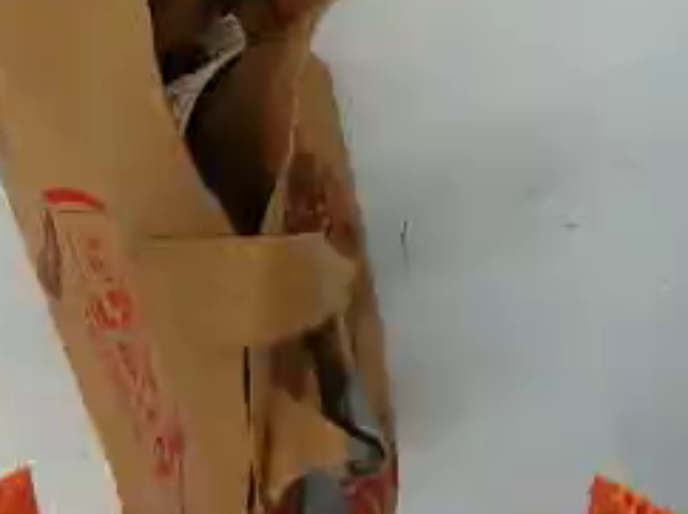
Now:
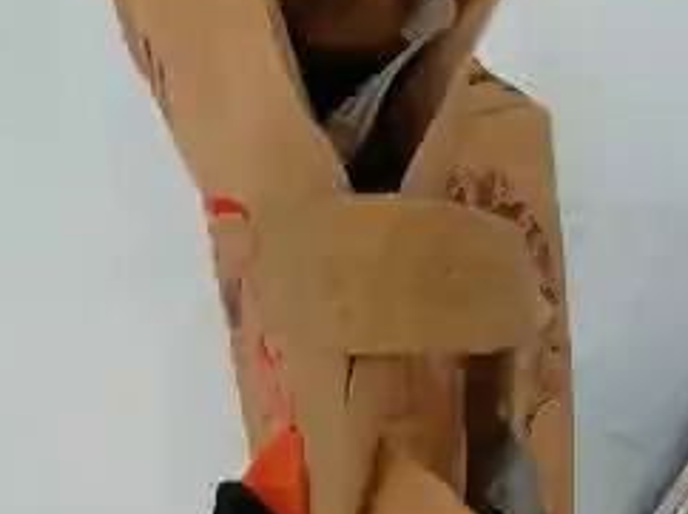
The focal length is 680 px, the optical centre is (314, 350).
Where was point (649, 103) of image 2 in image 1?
out of view
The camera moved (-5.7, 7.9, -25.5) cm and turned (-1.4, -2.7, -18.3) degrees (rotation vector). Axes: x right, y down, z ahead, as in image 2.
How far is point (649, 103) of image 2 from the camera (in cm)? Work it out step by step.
Match in image 1: out of view, so can't triangulate
Depth ~ 62.0 cm
